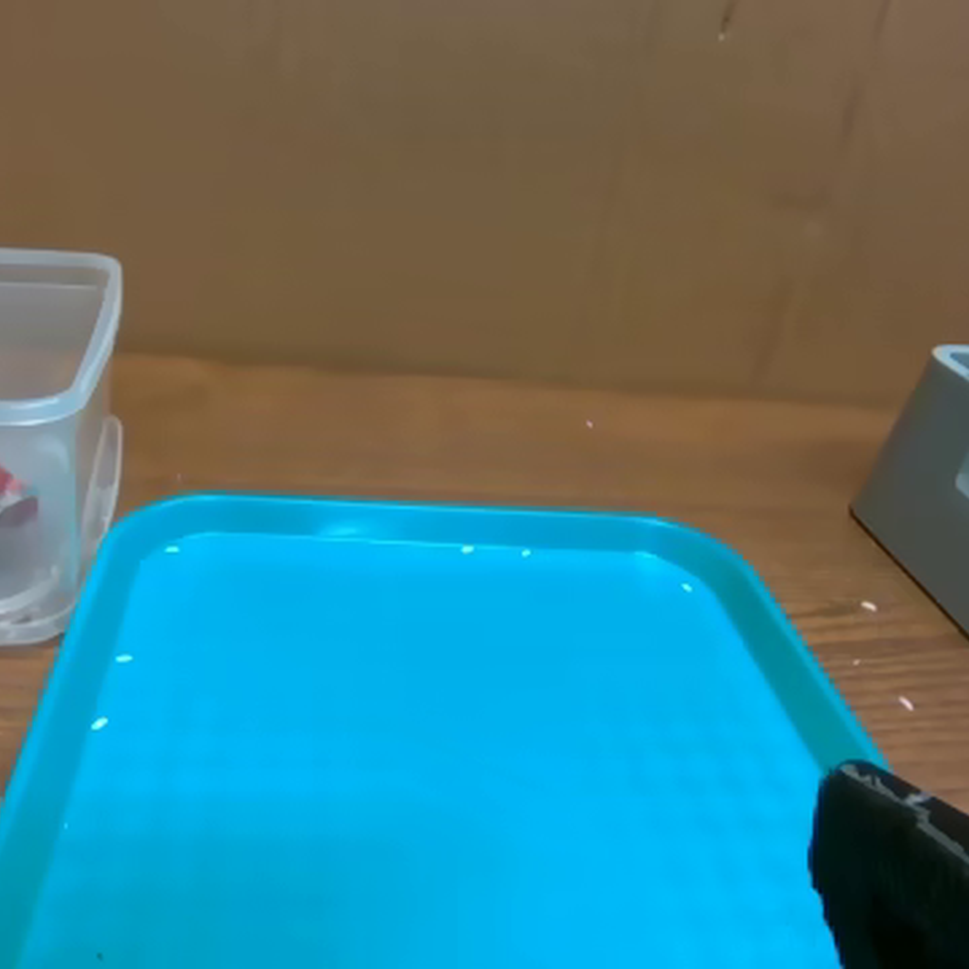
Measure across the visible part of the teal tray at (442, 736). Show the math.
Physical size ≈ 30.0 cm
Edges: (33, 732), (859, 732)
Apparent size = 859 − 33 = 826 px
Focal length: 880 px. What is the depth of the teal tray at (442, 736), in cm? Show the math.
Depth = focal length × physical size ÷ apparent size = 880 × 30.0 ÷ 826 = 32.0 cm
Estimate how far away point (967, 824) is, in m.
0.076
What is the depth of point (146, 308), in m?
0.594
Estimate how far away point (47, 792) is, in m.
0.277
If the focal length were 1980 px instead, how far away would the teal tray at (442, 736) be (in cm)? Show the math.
Depth = focal length × physical size ÷ apparent size = 1980 × 30.0 ÷ 826 = 71.9 cm
